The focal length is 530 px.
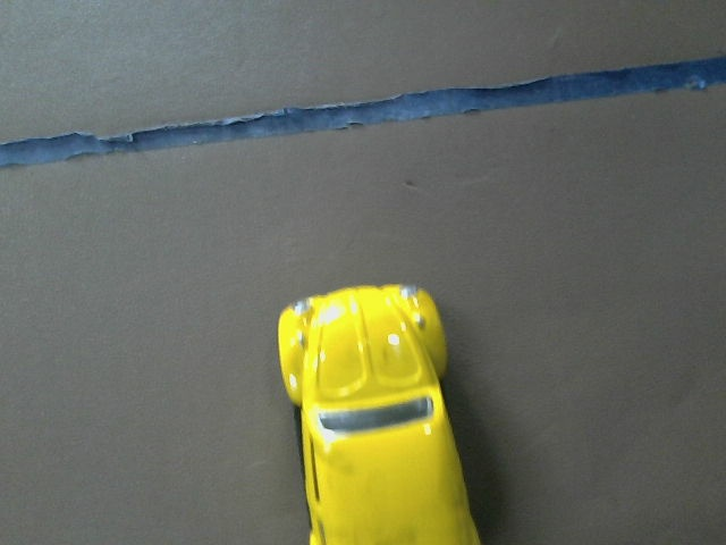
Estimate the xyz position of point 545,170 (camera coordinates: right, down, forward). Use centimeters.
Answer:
(6.3, -3.6, 18.2)

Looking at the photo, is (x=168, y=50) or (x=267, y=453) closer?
(x=267, y=453)

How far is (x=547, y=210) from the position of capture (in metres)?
0.18

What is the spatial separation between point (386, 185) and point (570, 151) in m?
0.07

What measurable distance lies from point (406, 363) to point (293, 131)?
9.2cm

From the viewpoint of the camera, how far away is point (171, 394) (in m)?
0.17

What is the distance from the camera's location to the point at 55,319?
169mm

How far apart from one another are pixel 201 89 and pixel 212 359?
0.09 m

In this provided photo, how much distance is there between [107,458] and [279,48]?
147 mm

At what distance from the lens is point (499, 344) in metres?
0.17

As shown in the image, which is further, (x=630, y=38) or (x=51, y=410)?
(x=630, y=38)

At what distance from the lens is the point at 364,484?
128mm

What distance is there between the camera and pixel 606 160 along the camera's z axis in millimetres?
183

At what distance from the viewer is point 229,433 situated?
0.540 feet

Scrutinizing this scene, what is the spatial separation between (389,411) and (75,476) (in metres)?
0.10

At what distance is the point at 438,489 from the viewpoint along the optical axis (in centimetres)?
12.8

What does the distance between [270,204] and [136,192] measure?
4.5cm

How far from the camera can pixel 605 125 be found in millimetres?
185

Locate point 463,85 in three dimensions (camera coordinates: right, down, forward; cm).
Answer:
(3.5, -6.7, 18.6)

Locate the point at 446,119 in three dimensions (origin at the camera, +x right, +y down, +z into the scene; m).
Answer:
(0.029, -0.054, 0.184)
